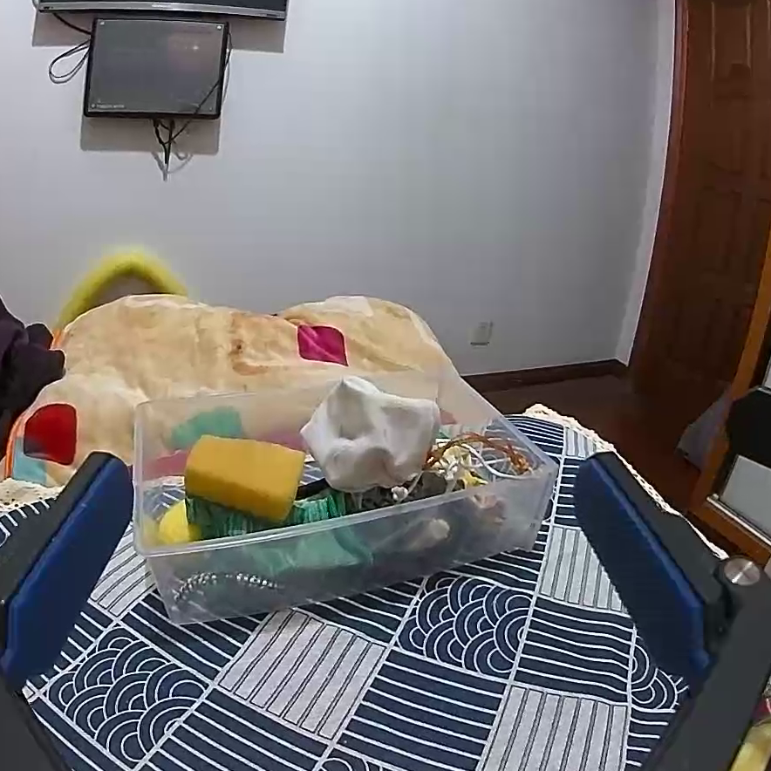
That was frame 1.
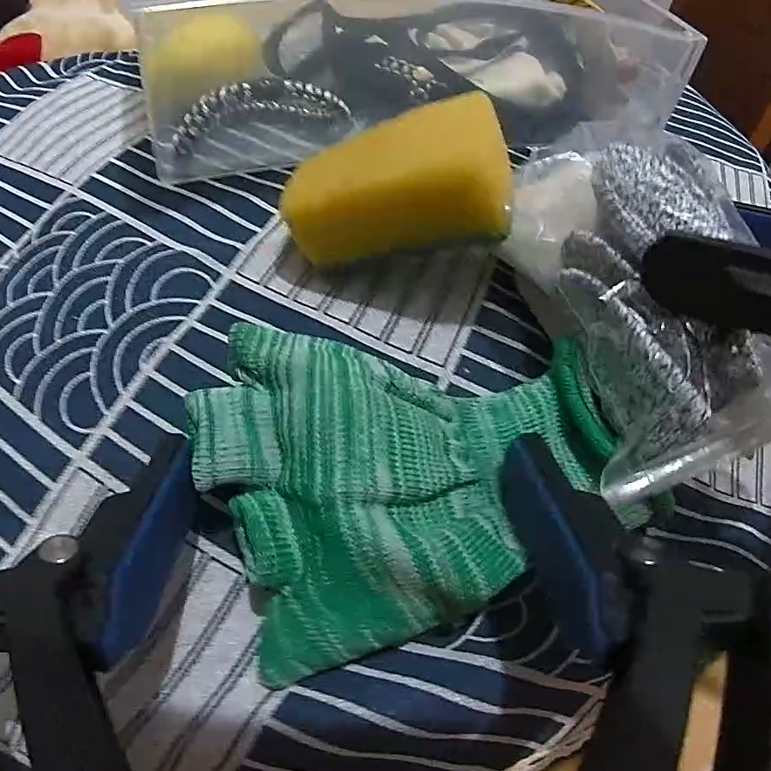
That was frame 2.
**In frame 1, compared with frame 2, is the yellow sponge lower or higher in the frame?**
lower

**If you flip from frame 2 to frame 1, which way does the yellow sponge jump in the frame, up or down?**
down

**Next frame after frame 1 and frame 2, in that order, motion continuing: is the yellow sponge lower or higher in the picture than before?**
higher

